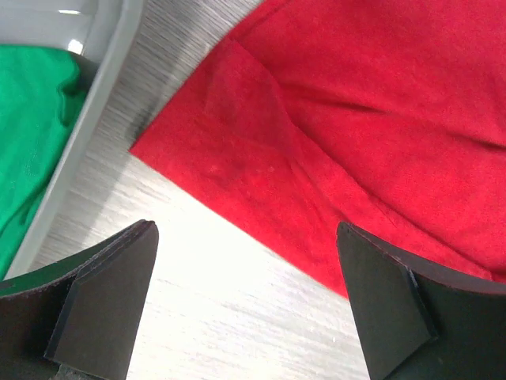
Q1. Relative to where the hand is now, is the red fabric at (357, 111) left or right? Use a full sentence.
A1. To center on the red fabric at (357, 111), the arm must translate right.

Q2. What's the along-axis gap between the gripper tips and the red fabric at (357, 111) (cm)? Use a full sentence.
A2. The forward distance from the fingertips along the approach axis to the red fabric at (357, 111) is 11.8 centimetres.

